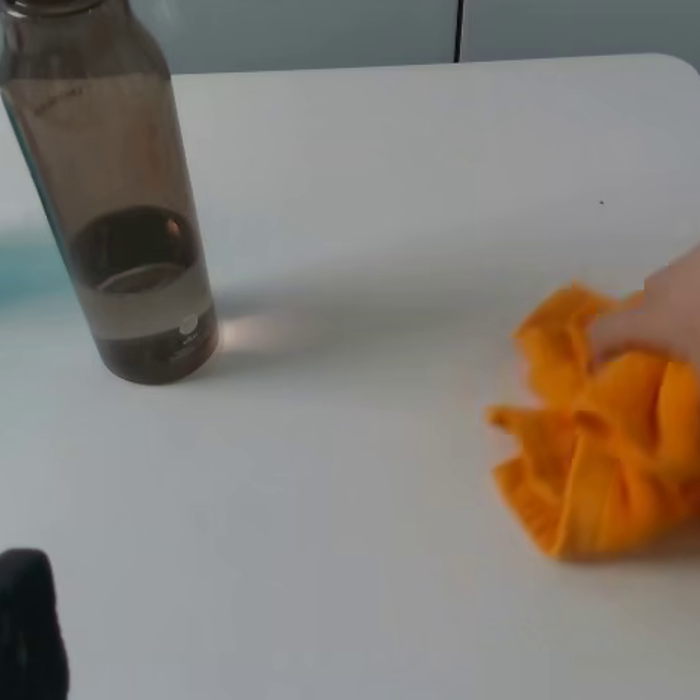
Measuring sideways from the crumpled orange cloth at (619, 445), which edge of the frame, right or left, could a ruler reach in the shortest distance?
right

Would a gripper entering from the left border of the photo reach the crumpled orange cloth at (619, 445) sooner than one entering from the right border?
no

